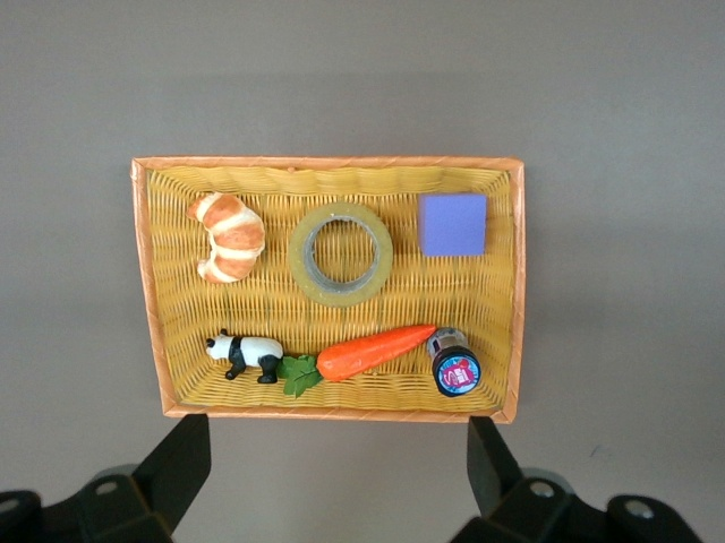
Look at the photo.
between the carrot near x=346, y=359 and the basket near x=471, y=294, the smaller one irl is the carrot.
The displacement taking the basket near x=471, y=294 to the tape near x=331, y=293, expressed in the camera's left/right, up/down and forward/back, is 160 mm left, 3 mm up and 42 mm back.
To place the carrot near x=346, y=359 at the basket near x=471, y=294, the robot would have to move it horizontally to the right in the image.
